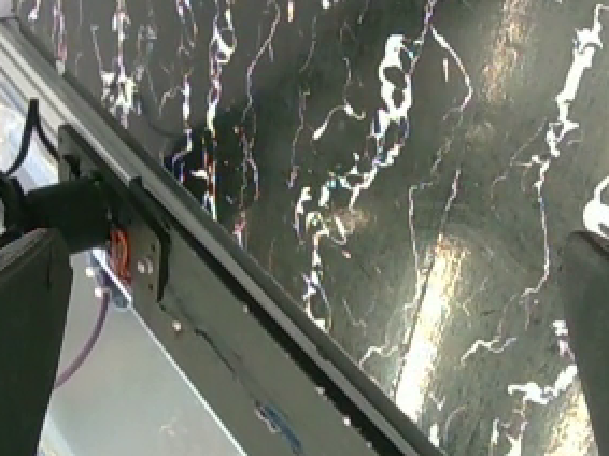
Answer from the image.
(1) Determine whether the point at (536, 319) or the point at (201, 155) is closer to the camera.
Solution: the point at (536, 319)
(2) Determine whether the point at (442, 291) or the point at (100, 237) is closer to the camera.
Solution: the point at (442, 291)
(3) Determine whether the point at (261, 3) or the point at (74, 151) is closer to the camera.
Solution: the point at (261, 3)
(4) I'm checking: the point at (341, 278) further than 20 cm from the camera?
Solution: yep
